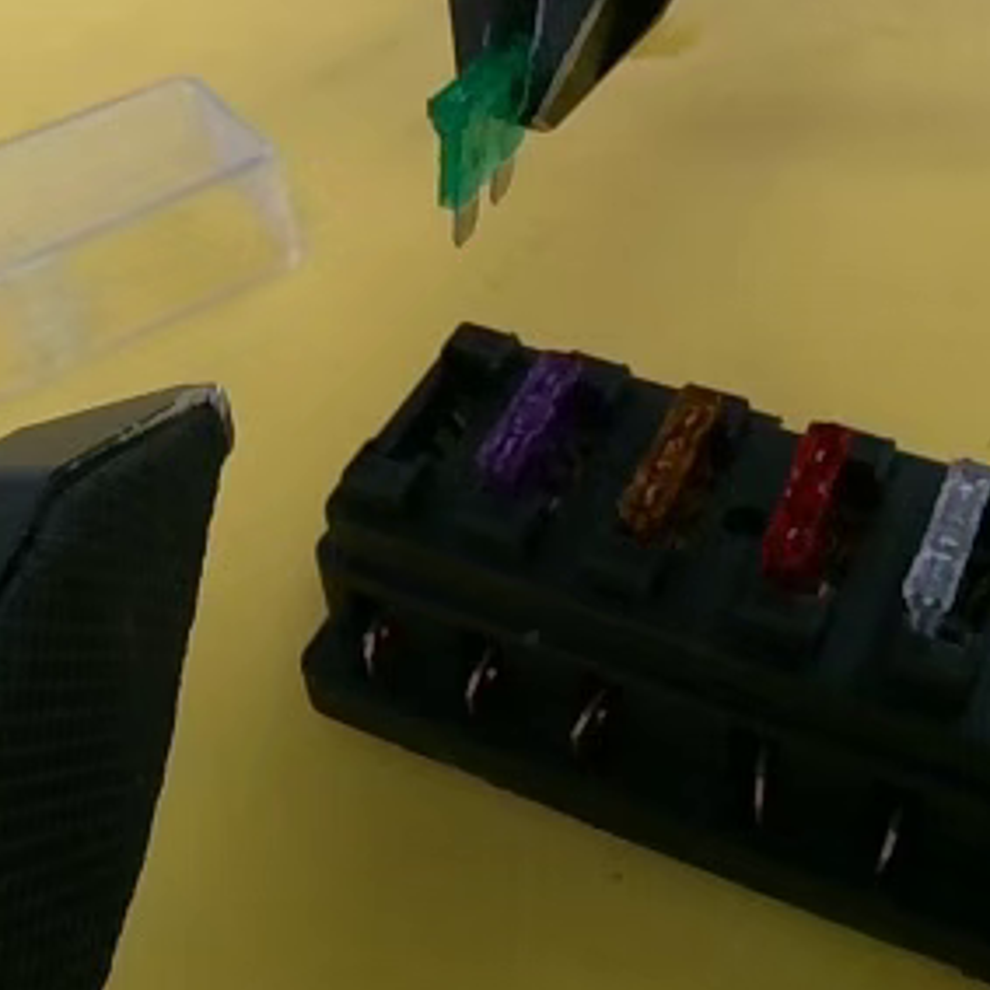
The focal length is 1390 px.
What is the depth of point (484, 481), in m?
0.161
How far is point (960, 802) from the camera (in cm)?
13.9
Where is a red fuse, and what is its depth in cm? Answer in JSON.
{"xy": [795, 543], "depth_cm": 14.8}
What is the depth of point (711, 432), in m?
0.162
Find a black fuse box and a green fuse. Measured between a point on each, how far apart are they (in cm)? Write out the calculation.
Black fuse box: at (694, 641), depth: about 14.7 cm
Green fuse: at (477, 113), depth: about 13.9 cm
Offset across the image: about 5.9 cm
Depth offset = 14.7 - 13.9 = 0.8 cm
Total distance = sqrt(offset across the image^2 + depth offset^2) = sqrt(5.9^2 + 0.8^2) = 6.0 cm
